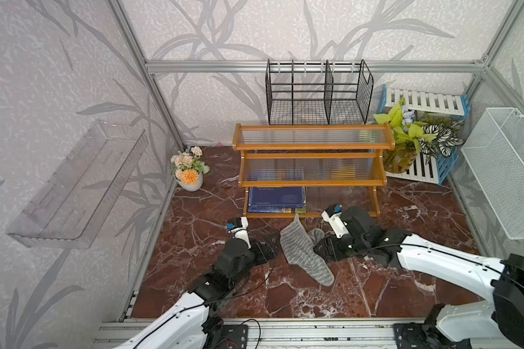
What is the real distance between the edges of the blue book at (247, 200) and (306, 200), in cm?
21.6
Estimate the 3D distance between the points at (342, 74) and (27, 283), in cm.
104.6
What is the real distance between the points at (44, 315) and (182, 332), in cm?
35.3
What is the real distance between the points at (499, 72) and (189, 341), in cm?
120.7
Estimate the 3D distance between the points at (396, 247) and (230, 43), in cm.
81.4
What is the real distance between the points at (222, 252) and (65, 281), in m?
0.408
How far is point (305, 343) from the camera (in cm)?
75.5
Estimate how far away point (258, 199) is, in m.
1.004
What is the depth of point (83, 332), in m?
0.718
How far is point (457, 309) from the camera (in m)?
0.603
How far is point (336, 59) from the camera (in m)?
0.964
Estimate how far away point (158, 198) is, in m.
1.093
